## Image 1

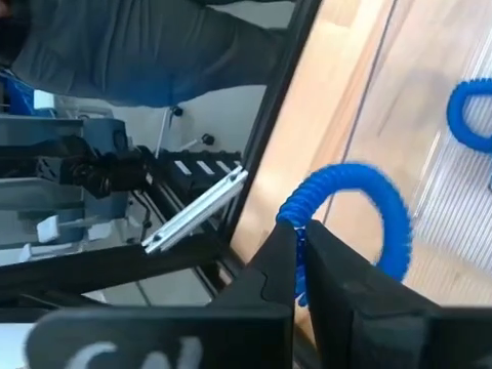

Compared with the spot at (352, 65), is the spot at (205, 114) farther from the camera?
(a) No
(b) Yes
(b) Yes
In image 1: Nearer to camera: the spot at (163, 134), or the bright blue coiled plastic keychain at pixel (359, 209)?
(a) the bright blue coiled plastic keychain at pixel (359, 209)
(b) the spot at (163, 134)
(a) the bright blue coiled plastic keychain at pixel (359, 209)
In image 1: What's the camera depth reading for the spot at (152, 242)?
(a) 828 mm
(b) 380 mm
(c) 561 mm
(b) 380 mm
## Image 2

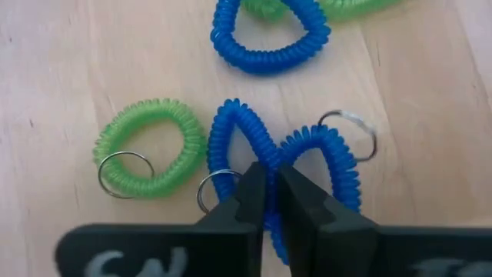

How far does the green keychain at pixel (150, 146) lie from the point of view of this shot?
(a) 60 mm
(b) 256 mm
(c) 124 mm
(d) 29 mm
(c) 124 mm
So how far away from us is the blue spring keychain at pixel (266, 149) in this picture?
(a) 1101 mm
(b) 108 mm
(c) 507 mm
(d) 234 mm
(b) 108 mm
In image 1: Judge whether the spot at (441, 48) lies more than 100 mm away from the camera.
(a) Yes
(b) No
(a) Yes
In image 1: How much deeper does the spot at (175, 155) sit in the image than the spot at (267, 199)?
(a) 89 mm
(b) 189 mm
(b) 189 mm
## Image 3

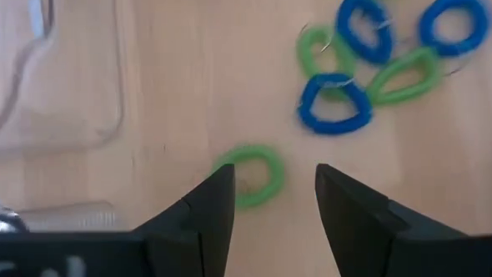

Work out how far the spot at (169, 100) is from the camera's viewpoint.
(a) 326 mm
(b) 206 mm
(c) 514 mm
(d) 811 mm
(b) 206 mm
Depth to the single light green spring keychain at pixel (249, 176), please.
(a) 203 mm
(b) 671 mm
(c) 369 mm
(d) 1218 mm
(a) 203 mm
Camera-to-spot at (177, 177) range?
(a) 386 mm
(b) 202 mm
(b) 202 mm
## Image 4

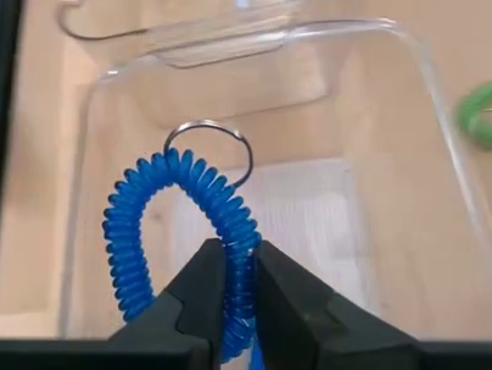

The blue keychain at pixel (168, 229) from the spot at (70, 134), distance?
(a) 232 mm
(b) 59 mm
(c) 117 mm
(c) 117 mm
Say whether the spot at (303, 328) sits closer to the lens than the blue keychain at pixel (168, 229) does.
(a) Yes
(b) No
(a) Yes
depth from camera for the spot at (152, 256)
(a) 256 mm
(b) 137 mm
(a) 256 mm
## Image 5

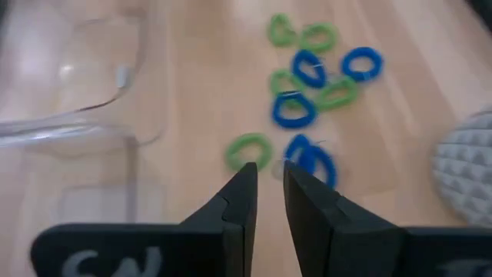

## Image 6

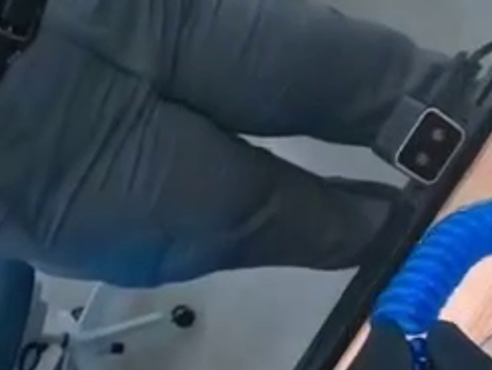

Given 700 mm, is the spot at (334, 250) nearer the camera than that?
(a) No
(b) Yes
(a) No
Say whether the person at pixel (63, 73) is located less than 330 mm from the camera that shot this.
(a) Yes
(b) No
(b) No
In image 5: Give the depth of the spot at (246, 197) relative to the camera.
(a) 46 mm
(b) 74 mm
(b) 74 mm
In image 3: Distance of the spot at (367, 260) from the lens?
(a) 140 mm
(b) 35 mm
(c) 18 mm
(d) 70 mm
(d) 70 mm
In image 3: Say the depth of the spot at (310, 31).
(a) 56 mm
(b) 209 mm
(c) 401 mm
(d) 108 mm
(b) 209 mm
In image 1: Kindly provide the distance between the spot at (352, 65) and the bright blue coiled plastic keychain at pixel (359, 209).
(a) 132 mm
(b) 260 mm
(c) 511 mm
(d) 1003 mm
(a) 132 mm
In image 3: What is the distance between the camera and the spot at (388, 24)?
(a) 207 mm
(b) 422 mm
(a) 207 mm
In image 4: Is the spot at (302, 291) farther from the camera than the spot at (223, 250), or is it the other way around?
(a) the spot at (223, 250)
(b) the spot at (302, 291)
(a) the spot at (223, 250)
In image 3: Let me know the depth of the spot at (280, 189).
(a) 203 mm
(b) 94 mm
(a) 203 mm
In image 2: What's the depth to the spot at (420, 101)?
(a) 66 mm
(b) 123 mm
(b) 123 mm
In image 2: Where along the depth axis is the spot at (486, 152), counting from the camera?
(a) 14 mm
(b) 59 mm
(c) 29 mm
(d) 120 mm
(d) 120 mm
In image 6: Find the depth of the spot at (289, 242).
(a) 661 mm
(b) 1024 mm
(b) 1024 mm
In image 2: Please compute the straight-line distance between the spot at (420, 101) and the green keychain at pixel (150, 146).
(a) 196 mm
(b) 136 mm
(b) 136 mm
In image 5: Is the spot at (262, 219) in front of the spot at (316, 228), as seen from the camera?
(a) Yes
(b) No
(b) No
